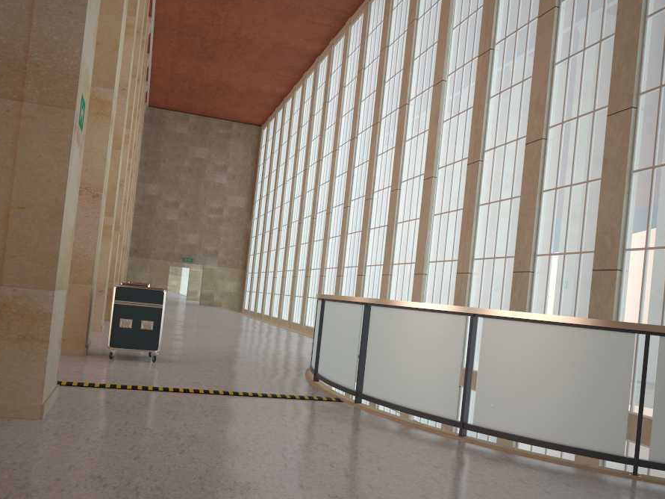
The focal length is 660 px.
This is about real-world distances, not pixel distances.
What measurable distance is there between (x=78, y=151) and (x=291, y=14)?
3165 cm

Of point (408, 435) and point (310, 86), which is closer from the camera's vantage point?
point (408, 435)

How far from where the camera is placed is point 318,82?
142 ft

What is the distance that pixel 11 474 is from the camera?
17.2 ft

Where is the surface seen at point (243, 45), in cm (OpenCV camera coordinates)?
(-570, -1304, 4325)

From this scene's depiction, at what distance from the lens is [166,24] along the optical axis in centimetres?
4106

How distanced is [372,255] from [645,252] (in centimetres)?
1653

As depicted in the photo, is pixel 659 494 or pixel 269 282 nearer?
pixel 659 494

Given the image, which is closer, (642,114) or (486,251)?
(642,114)

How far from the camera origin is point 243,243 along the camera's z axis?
204 feet

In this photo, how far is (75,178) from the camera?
842cm

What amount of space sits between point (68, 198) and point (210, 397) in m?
3.83

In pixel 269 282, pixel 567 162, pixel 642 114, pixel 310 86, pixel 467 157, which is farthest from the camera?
pixel 269 282

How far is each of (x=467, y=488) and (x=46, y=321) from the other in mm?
4909

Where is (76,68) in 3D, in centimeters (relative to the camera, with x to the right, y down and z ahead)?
(-292, -206, 766)

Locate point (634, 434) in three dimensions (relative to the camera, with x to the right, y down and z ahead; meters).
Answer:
(6.02, 3.68, 12.96)

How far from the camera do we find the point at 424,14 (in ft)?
88.4

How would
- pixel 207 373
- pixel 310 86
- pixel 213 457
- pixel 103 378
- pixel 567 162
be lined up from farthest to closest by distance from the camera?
pixel 310 86
pixel 567 162
pixel 207 373
pixel 103 378
pixel 213 457

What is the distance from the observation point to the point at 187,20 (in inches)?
1581

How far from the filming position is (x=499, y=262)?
18.9 meters

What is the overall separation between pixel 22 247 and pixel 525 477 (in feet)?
19.9

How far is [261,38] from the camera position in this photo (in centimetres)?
4167

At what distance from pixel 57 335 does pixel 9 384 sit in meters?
0.99
